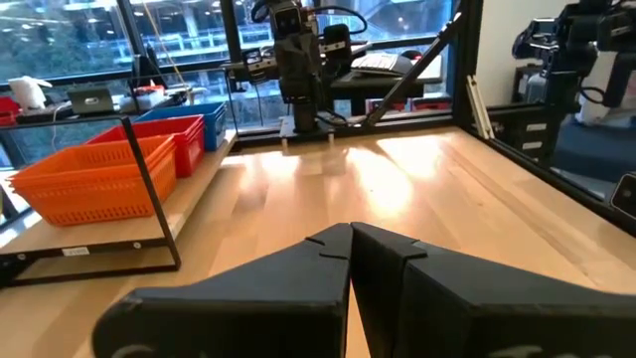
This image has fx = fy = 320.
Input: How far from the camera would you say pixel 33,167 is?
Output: Pixel 33,167 is at a depth of 0.382 metres.
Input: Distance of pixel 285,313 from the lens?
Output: Pixel 285,313 has a depth from the camera of 0.035 metres.
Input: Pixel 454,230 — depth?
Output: The distance from the camera to pixel 454,230 is 0.407 metres.
